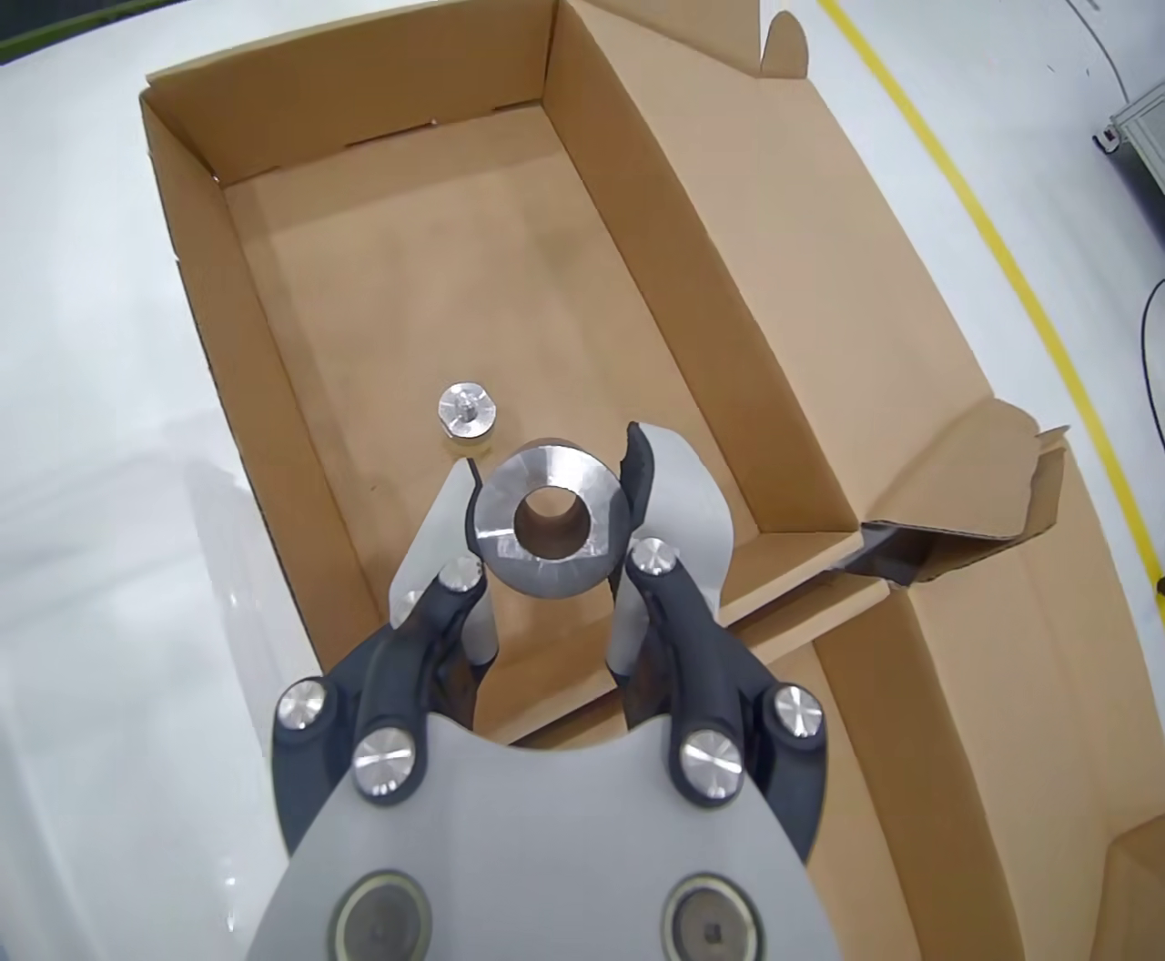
the depth at the small hex bolt at (467, 410)? Measure in centimetres. Roughly is fine. Tell me briefly. Answer: Maybe 19 centimeters.
Say the depth of the open cardboard box at (300, 274). Measure in centimetres. Roughly is fine. Tell me briefly. Answer: 24 centimeters.
